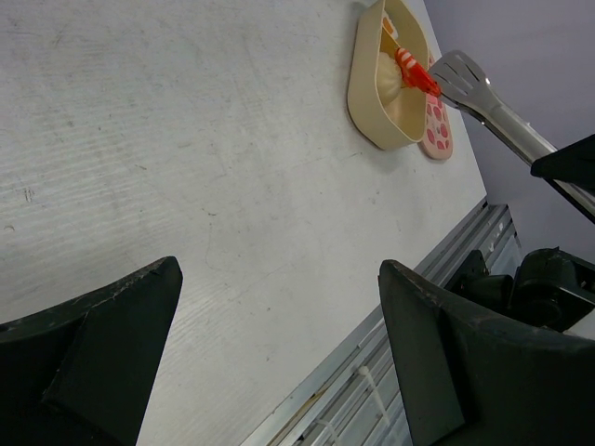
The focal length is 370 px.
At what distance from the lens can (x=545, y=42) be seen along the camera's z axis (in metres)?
0.56

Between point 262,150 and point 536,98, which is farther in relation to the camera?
point 536,98

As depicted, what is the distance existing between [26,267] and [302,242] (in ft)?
0.66

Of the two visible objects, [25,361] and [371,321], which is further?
[371,321]

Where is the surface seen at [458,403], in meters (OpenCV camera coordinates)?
(0.037, 0.039, 0.079)

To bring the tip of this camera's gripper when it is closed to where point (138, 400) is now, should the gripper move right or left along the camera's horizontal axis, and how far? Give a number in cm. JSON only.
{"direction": "left", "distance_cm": 4.2}

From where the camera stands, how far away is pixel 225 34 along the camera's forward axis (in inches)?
11.99

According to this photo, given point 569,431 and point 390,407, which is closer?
point 569,431

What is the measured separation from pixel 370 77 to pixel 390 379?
0.32 meters

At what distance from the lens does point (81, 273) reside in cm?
20.4

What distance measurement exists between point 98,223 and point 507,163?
27.27 inches

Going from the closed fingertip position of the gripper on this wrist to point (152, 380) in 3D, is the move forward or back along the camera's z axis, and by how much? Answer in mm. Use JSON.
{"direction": "back", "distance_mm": 25}

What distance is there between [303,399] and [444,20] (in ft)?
2.14

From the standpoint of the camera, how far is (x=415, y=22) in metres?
0.47

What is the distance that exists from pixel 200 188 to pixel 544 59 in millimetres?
609

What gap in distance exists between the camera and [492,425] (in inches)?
2.72

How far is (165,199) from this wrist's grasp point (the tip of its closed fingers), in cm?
12.9

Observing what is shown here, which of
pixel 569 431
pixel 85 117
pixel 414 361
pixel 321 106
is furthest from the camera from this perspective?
pixel 321 106

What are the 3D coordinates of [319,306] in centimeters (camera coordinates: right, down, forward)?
(2.6, 7.1, 32.7)

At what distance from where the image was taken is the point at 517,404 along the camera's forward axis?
0.197ft

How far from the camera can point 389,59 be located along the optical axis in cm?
41.5

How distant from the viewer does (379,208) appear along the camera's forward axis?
417 mm

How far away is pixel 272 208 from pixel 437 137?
1.115 ft

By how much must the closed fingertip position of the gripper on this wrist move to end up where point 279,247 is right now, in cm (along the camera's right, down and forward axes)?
(-0.4, 0.1, 15.7)

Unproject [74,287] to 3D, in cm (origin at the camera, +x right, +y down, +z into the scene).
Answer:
(-12.0, 3.4, 20.1)

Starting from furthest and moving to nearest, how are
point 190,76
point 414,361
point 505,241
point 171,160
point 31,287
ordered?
point 505,241, point 190,76, point 171,160, point 31,287, point 414,361

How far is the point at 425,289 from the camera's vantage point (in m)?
0.11
